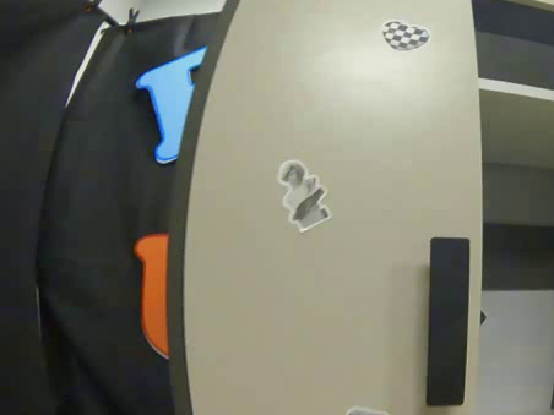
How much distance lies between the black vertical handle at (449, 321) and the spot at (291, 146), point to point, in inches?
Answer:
Approx. 7.3 in
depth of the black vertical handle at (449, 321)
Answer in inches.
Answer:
Approx. 8.8 in
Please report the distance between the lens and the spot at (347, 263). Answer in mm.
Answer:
Approx. 273 mm
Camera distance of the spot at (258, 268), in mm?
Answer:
Approx. 284 mm
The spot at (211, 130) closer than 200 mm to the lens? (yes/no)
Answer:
No
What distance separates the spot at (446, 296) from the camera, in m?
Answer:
Approx. 0.227 m
